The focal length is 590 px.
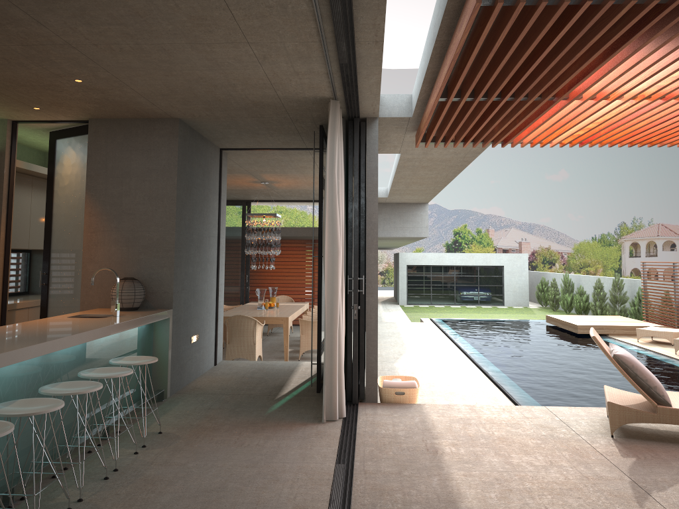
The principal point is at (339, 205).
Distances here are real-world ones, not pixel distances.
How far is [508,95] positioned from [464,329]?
11.0 meters

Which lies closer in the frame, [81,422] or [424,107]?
[81,422]

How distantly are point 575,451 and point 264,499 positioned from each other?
2.48 metres

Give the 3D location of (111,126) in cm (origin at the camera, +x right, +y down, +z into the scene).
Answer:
(-248, -86, 639)

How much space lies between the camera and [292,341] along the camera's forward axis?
12214mm

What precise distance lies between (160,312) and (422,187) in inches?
297

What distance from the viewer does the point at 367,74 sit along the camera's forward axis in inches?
189

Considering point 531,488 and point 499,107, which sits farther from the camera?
point 499,107

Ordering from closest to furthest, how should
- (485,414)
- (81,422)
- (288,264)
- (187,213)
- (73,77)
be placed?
(81,422), (73,77), (485,414), (187,213), (288,264)

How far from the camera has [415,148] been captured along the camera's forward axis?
8.02 meters

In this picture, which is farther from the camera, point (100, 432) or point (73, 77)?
point (73, 77)

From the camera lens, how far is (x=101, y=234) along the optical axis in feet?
20.6

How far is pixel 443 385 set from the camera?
823cm

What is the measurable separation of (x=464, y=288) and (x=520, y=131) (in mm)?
26099

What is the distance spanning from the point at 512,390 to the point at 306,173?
4959 millimetres

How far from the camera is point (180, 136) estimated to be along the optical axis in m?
6.42

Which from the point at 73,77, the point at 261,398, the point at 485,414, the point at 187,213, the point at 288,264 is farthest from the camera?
the point at 288,264

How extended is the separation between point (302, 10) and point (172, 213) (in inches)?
132

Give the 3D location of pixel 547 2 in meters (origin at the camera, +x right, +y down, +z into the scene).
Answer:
(1.06, -1.03, 2.99)

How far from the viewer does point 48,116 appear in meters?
6.32

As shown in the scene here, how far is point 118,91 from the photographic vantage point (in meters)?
5.36

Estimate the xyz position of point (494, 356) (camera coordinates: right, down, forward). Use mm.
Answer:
(2844, 2773, 10718)

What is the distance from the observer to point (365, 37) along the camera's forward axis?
400cm
